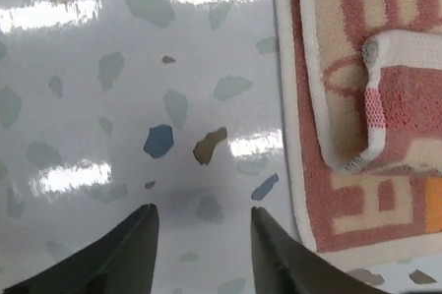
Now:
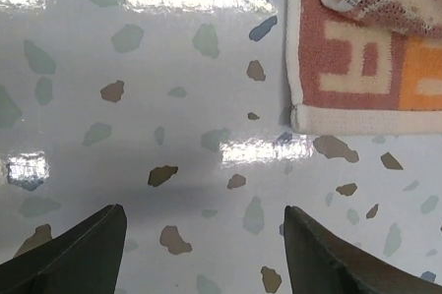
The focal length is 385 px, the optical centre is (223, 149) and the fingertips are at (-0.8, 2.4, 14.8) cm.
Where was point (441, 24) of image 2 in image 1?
out of view
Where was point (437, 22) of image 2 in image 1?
out of view
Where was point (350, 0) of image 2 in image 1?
[351, 169]
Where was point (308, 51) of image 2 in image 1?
[317, 203]
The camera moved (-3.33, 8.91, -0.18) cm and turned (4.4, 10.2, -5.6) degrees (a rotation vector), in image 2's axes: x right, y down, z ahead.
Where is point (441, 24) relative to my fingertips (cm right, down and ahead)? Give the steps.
In image 1: out of view, so can't triangulate
Depth ≈ 18.2 cm
Right of the camera = (x − centre x) × depth / focal length = (441 − 223) × 18.2 / 385 = 10.3 cm
Down from the camera = (y − centre y) × depth / focal length = (24 − 149) × 18.2 / 385 = -5.9 cm
Offset = (right, down, depth) − fingertips = (10.3, -5.9, 18.2) − (-0.8, 2.4, 14.8) = (11.1, -8.3, 3.4) cm
If I closed now, would that point be between the fingertips? no
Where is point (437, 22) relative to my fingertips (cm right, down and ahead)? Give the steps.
In image 1: out of view, so can't triangulate
Depth ≈ 18.0 cm
Right of the camera = (x − centre x) × depth / focal length = (437 − 223) × 18.0 / 385 = 10.0 cm
Down from the camera = (y − centre y) × depth / focal length = (22 − 149) × 18.0 / 385 = -5.9 cm
Offset = (right, down, depth) − fingertips = (10.0, -5.9, 18.0) − (-0.8, 2.4, 14.8) = (10.8, -8.3, 3.2) cm
If I closed now, would that point be between the fingertips? no
